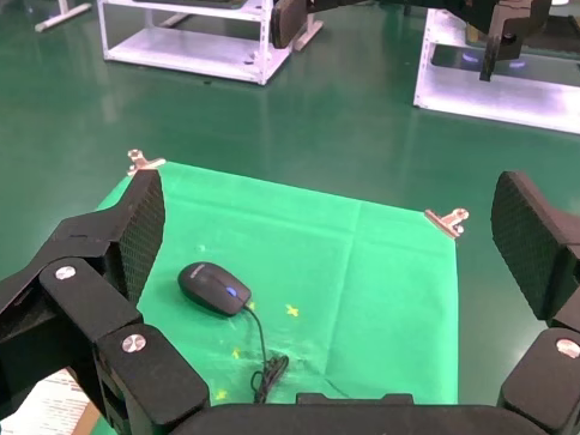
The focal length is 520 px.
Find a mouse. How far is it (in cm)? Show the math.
Location: (211, 287)
Endpoints: (184, 268), (243, 308)
Apparent span = sqrt((243 - 184)^2 + (308 - 268)^2) = 71 px
True span: about 9.9 cm
Depth = focal length * true span / apparent span = 520 * 9.9 / 71 = 72.5 cm
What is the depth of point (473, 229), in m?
1.776
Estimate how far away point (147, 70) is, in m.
2.734
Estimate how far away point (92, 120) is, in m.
2.294
